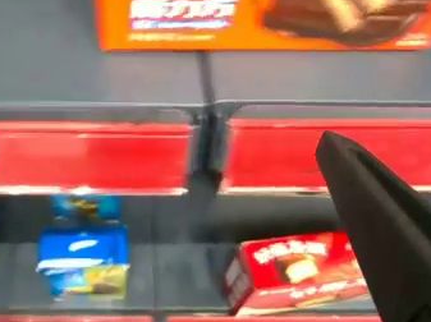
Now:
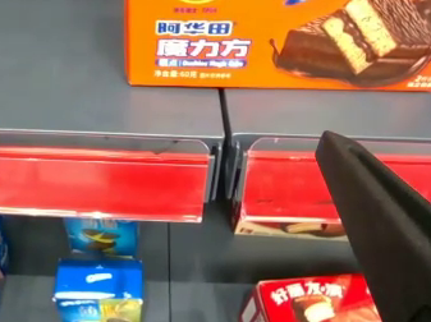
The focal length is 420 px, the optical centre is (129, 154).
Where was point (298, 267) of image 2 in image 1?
[281, 224]
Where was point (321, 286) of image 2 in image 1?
[303, 244]
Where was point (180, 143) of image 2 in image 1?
[162, 114]
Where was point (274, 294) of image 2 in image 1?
[257, 254]
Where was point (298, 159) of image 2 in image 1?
[283, 126]
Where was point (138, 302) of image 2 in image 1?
[123, 267]
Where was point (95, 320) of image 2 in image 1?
[81, 285]
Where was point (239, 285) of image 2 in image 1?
[223, 243]
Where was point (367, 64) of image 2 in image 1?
[357, 22]
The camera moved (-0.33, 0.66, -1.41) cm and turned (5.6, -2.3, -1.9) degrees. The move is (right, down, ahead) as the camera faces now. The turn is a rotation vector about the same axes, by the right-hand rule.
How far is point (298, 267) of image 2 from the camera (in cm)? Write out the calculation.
Same point in image 1: (281, 224)
Lens distortion: small
Without the rotation = (281, 224) rotated by (-5.6, 2.3, 1.9) degrees = (301, 274)
Disparity in y = 274 − 267 = 7 px, too small to triangulate
Estimated depth ≈ 61.5 cm
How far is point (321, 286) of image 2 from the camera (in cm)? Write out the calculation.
Same point in image 1: (303, 244)
Lens distortion: small
Without the rotation = (303, 244) rotated by (-5.6, 2.3, 1.9) degrees = (324, 296)
Disparity in y = 296 − 286 = 10 px
Pixels from centre = 296 − 154 = 142 px
Depth = (focal length × move down − pixels from centre × move ahead) ÷ disparity = (420 × 0.66 − 142 × (-1.41)) ÷ 10 = (277.2 − (-200.22)) ÷ 10 = 477.42 ÷ 10 = 47.7 cm
